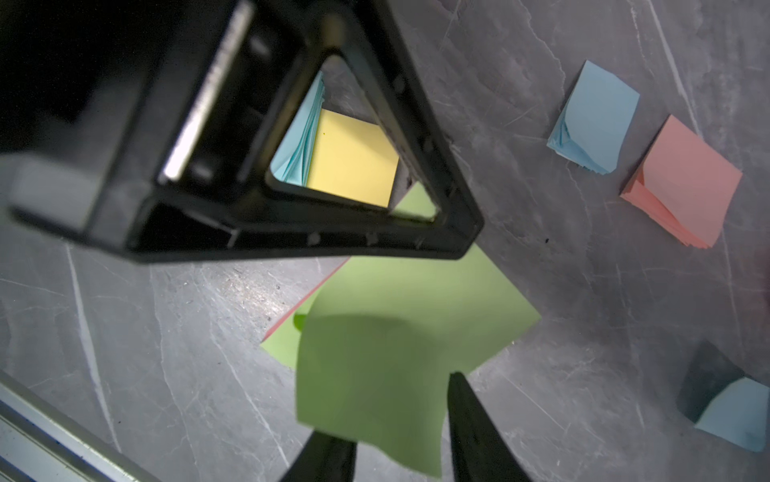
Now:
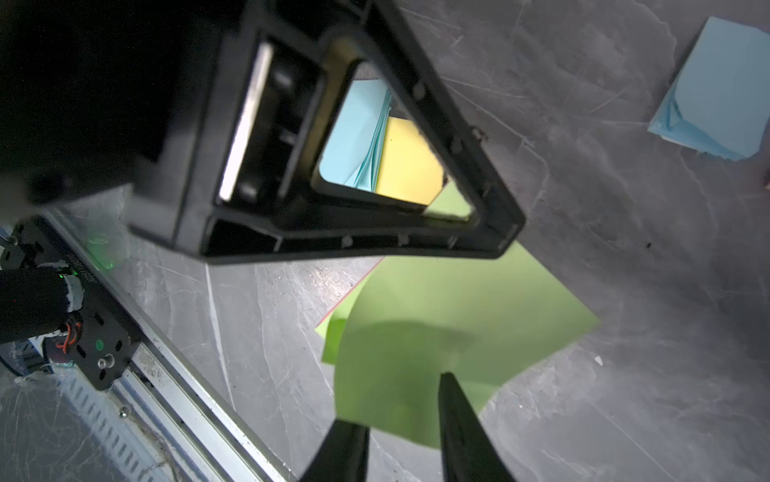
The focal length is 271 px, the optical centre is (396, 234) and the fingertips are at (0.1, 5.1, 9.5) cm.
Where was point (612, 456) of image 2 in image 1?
[521, 420]
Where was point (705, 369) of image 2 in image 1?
[584, 337]
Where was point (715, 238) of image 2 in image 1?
[590, 234]
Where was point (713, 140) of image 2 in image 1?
[589, 158]
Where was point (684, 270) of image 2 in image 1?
[570, 260]
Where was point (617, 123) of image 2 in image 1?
[524, 137]
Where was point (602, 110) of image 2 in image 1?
[513, 125]
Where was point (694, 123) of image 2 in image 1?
[577, 143]
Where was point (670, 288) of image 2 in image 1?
[561, 275]
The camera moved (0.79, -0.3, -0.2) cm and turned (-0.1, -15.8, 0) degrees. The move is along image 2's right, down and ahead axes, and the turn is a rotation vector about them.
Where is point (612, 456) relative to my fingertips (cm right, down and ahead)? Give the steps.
Match in image 1: (521, 420)
Lens distortion: small, but non-square pixels can throw off triangulation
Depth ≈ 17.9 cm
Right of the camera ≈ 14.3 cm
Down from the camera ≈ 13.8 cm
Offset = (right, down, depth) − fingertips = (14.3, 13.8, 17.9) − (0.1, 5.1, 9.5) = (14.2, 8.7, 8.4) cm
Between the fingers? no
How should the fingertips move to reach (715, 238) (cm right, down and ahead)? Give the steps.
Match in image 1: (590, 234)
Lens distortion: small, but non-square pixels can throw off triangulation
Depth ≈ 16.8 cm
Right of the camera = (x − centre x) × depth ÷ focal length = (715 − 396) × 16.8 ÷ 271 = 19.8 cm
Down from the camera = (y − centre y) × depth ÷ focal length = (238 − 234) × 16.8 ÷ 271 = 0.2 cm
Offset = (right, down, depth) − fingertips = (19.8, 0.2, 16.8) − (0.1, 5.1, 9.5) = (19.7, -4.9, 7.3) cm
Between the fingers? no
